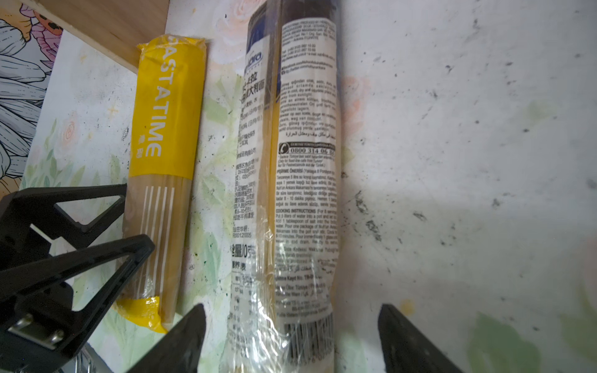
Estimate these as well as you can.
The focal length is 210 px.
which nearer pixel (255, 117) or pixel (105, 141) = pixel (255, 117)
pixel (171, 113) depth (mm) = 198
Euclidean distance pixel (85, 251) to pixel (105, 141) (mm) = 243
pixel (347, 342) → pixel (255, 117) length (mm) = 149
measured depth of pixel (502, 163) (mm) = 109
pixel (85, 251) z-depth (mm) = 131
camera depth of pixel (347, 342) (mm) = 129
